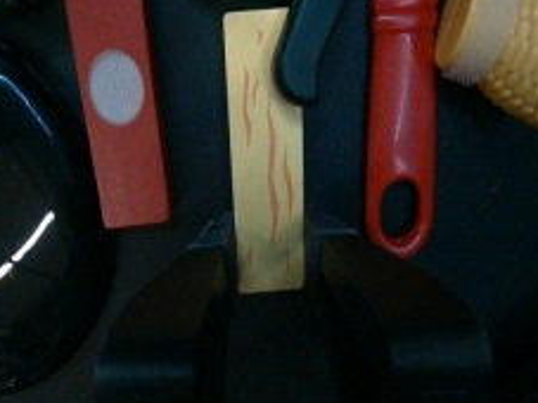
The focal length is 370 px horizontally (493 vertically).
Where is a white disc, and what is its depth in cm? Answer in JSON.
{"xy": [112, 84], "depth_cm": 12.1}
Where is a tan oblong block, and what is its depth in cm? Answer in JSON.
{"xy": [266, 148], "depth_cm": 12.4}
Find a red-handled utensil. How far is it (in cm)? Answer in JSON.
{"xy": [389, 107], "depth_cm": 12.3}
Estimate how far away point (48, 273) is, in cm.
13.2
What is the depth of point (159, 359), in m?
0.071
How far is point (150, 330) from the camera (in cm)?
7.5
